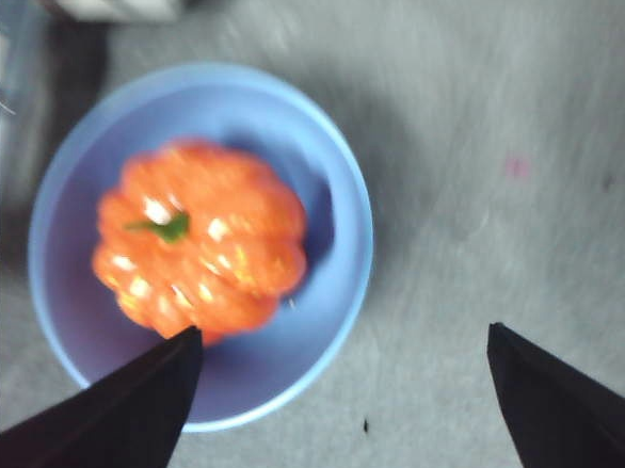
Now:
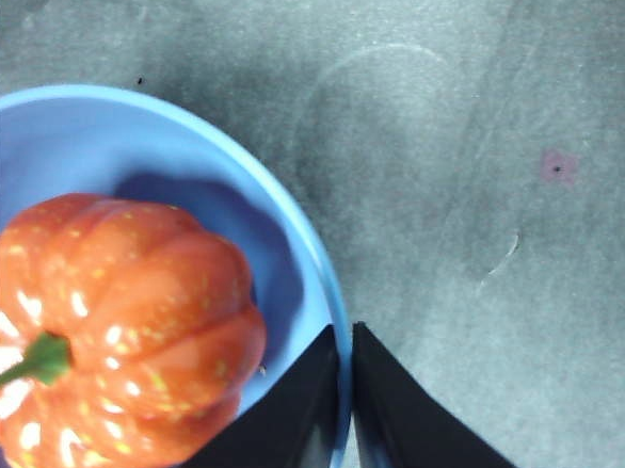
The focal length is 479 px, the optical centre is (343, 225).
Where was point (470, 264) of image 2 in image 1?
[454, 231]
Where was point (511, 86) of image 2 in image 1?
[485, 108]
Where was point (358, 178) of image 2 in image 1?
[375, 169]
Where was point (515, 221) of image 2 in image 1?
[487, 201]
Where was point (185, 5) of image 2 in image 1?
[256, 45]
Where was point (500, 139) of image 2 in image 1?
[477, 144]
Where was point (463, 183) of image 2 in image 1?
[450, 174]
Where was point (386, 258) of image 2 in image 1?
[393, 226]
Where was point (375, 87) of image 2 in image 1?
[390, 106]
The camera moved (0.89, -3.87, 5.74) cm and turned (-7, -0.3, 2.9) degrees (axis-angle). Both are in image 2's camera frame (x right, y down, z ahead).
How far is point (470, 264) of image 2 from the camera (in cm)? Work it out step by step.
Match in image 1: (454, 231)
Lens distortion: small
Corrected for the turn = (454, 231) rotated by (7, 0.3, -2.9) degrees = (456, 167)
Disparity in y = 167 - 264 = -97 px
Pixels from centre = 167 - 225 = -58 px
Depth = (focal length · move down - pixels from centre · move ahead) / disparity = (479 · (-3.87) - (-58) · 5.74) / (-97) = (-1853.73 - (-332.92)) / (-97) = -1520.81 / (-97) = 15.7 cm
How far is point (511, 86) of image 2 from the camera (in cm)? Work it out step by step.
Match in image 1: (485, 108)
Lens distortion: small
Corrected for the turn = (485, 108) rotated by (7, 0.3, -2.9) degrees = (486, 36)
Disparity in y = 36 - 86 = -50 px
Pixels from centre = 36 - 225 = -189 px
Depth = (focal length · move down - pixels from centre · move ahead) / disparity = (479 · (-3.87) - (-189) · 5.74) / (-50) = (-1853.73 - (-1084.86)) / (-50) = -768.87 / (-50) = 15.4 cm
